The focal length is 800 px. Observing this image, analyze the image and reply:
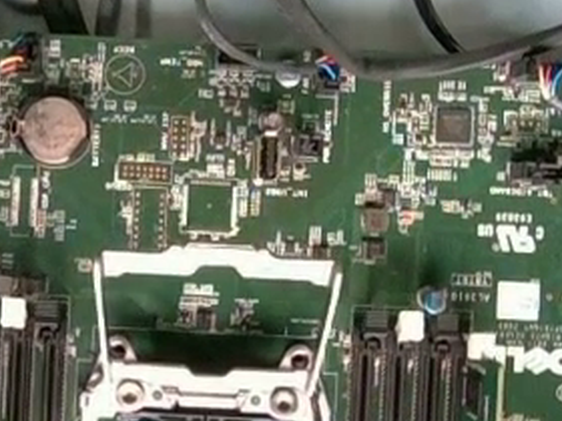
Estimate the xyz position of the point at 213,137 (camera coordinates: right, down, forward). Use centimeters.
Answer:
(-2.1, -2.3, 24.3)

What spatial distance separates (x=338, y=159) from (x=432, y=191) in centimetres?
3.1

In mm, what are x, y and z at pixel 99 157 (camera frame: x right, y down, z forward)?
(-56, -16, 241)

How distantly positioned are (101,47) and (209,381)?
107 mm

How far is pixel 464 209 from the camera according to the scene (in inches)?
9.92

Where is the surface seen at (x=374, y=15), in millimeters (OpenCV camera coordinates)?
(30, -64, 262)

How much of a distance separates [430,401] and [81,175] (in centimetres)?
12.7

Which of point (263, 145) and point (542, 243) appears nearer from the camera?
point (263, 145)

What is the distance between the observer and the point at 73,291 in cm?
24.0

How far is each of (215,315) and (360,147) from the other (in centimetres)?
6.8

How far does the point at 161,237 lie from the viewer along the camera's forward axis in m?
0.243

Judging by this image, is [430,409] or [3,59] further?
[430,409]

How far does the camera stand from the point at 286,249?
24.7 cm

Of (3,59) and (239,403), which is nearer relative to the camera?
(3,59)

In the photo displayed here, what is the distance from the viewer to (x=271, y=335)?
0.808 ft

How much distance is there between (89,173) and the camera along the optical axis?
0.789ft

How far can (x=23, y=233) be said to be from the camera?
0.239m

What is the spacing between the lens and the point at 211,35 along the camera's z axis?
0.643 feet

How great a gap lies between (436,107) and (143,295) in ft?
0.353

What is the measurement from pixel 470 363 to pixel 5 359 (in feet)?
0.452

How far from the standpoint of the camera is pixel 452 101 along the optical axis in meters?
0.252
